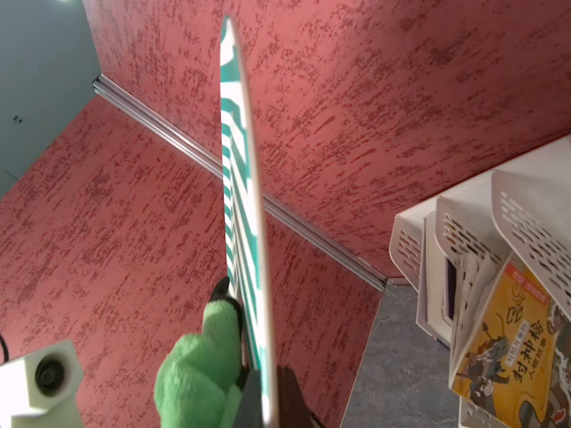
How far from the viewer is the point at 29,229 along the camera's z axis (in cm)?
60.6

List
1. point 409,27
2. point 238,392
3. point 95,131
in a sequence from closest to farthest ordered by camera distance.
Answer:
point 238,392
point 409,27
point 95,131

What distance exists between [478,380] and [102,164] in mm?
814

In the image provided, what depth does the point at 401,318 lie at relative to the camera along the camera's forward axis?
76.9 centimetres

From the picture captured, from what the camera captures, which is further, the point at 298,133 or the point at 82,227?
the point at 82,227

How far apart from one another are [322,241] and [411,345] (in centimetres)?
33.6

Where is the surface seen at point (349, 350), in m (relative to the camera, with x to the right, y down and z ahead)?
(0.187, 0.377, 0.867)

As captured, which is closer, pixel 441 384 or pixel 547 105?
pixel 547 105

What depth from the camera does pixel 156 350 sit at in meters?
0.662

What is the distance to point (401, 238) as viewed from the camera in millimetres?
521

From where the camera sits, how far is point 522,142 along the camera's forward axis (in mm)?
385

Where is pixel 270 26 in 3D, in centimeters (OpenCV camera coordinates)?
(-2.1, -23.4, 39.5)

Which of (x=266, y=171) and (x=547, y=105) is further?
(x=266, y=171)

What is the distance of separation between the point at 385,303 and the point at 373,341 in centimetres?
10.6

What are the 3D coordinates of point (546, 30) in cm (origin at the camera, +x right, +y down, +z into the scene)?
(23.8, -15.6, 28.5)

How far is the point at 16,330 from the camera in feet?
1.847

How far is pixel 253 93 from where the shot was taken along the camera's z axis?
518 millimetres

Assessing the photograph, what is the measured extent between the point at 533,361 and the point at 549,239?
15.0 centimetres

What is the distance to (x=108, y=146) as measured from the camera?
708 mm

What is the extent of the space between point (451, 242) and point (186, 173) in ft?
2.054

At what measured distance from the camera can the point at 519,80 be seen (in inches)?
12.92

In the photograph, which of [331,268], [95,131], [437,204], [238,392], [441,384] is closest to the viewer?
[238,392]

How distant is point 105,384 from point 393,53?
783 millimetres
